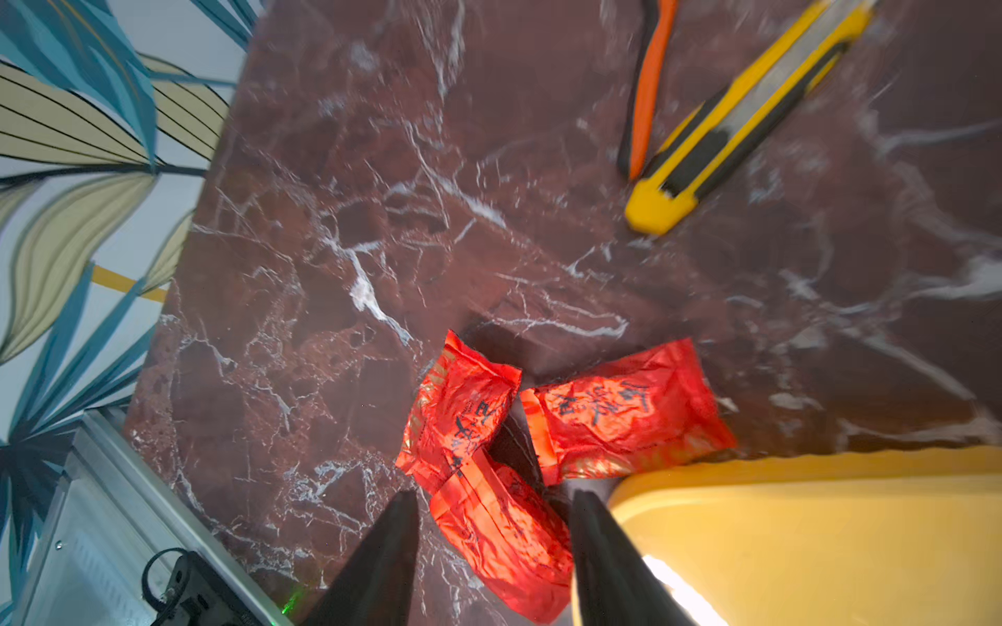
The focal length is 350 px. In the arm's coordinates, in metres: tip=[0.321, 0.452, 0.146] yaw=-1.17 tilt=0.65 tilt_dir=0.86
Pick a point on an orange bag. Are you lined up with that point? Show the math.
Orange bag: at (492, 516)
Going straight down, the gripper lands at: (556, 425)
Gap right in the image ≈ -0.036 m
Gap up in the image ≈ -0.048 m
Image right, in the arm's axes = (cos(yaw), sin(yaw)) = (cos(-1.17), sin(-1.17)) = (0.390, -0.921)
Image up, in the arm's axes = (-sin(yaw), cos(yaw)) = (0.921, 0.390)
Move = gap right × image right + gap up × image up = -0.036 × (0.390, -0.921) + (-0.048) × (0.921, 0.390) = (-0.058, 0.014) m
New position = tip + move = (0.321, 0.452) + (-0.058, 0.014) = (0.263, 0.466) m
Length of the move = √((-0.058)² + 0.014²) = 0.060 m
Lined up (within 0.02 m)? 0.060 ≥ 0.02, so no
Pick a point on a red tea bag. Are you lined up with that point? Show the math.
Red tea bag: at (631, 418)
Going straight down, the gripper lands at: (556, 425)
Gap right in the image ≈ 0.039 m
Gap up in the image ≈ 0.008 m
Image right, in the arm's axes = (cos(yaw), sin(yaw)) = (cos(-1.17), sin(-1.17)) = (0.390, -0.921)
Image up, in the arm's axes = (-sin(yaw), cos(yaw)) = (0.921, 0.390)
Move = gap right × image right + gap up × image up = 0.039 × (0.390, -0.921) + 0.008 × (0.921, 0.390) = (0.023, -0.033) m
New position = tip + move = (0.321, 0.452) + (0.023, -0.033) = (0.344, 0.419) m
Length of the move = √(0.023² + (-0.033)²) = 0.040 m
Lined up (within 0.02 m)? 0.040 ≥ 0.02, so no
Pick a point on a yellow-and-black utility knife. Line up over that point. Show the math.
Yellow-and-black utility knife: at (718, 135)
Going straight down, the gripper lands at: (556, 425)
Gap right in the image ≈ 0.086 m
Gap up in the image ≈ 0.145 m
Image right, in the arm's axes = (cos(yaw), sin(yaw)) = (cos(-1.17), sin(-1.17)) = (0.390, -0.921)
Image up, in the arm's axes = (-sin(yaw), cos(yaw)) = (0.921, 0.390)
Move = gap right × image right + gap up × image up = 0.086 × (0.390, -0.921) + 0.145 × (0.921, 0.390) = (0.167, -0.023) m
New position = tip + move = (0.321, 0.452) + (0.167, -0.023) = (0.488, 0.429) m
Length of the move = √(0.167² + (-0.023)²) = 0.169 m
Lined up already (within 0.02 m)? 0.169 ≥ 0.02, so no
